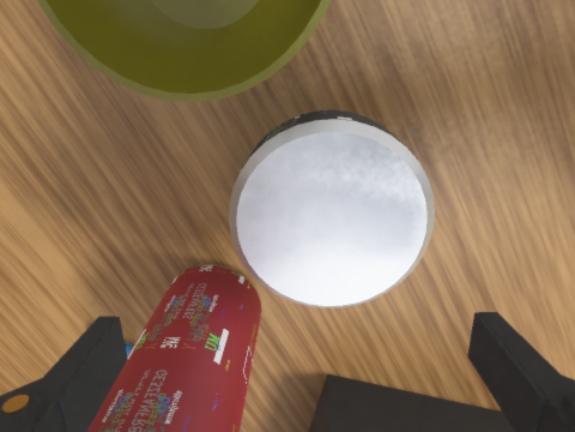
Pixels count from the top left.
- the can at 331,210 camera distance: 16 cm
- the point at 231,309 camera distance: 18 cm
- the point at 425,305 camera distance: 21 cm
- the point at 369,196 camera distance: 15 cm
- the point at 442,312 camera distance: 21 cm
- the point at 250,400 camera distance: 25 cm
